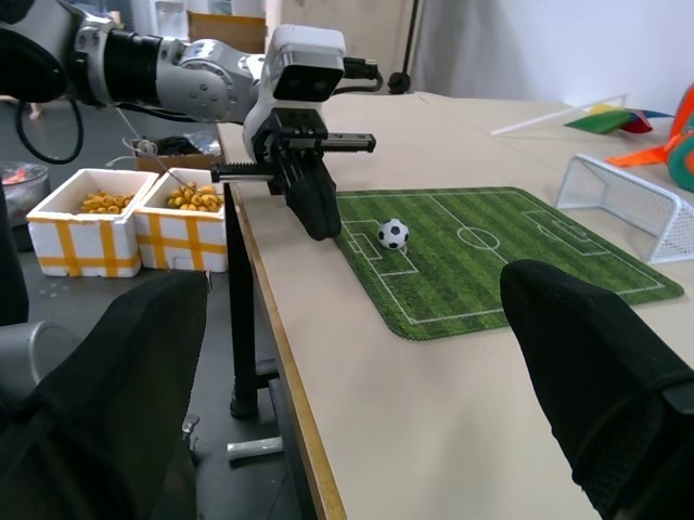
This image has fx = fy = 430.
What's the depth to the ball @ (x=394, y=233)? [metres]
0.302 m.
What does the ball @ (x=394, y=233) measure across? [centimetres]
2.1 cm.
